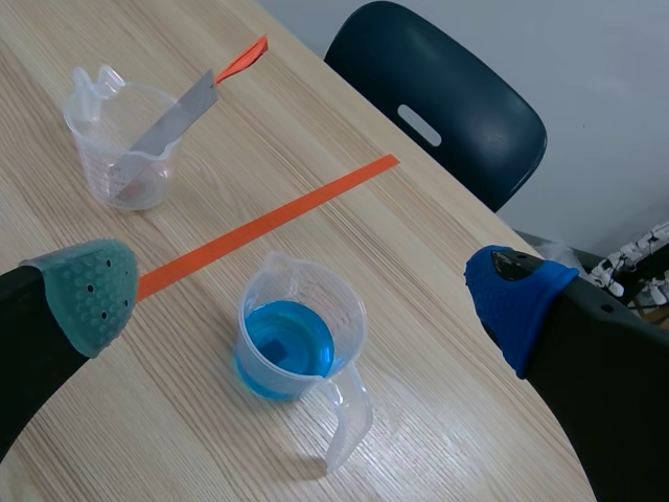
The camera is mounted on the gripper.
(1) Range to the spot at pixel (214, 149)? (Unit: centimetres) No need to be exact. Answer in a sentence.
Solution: From the lens, the spot at pixel (214, 149) is about 47 centimetres away.
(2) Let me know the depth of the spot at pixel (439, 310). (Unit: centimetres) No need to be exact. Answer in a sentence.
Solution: The distance between the lens and the spot at pixel (439, 310) is 45 centimetres.
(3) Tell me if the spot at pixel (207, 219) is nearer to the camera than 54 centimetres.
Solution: yes
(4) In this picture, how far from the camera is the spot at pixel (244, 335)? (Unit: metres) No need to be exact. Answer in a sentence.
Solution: The distance between the lens and the spot at pixel (244, 335) is 0.27 metres.
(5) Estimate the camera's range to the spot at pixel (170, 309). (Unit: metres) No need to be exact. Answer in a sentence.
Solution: Along the camera's viewing axis, the spot at pixel (170, 309) is 0.35 metres out.
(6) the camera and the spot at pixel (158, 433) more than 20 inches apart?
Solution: no
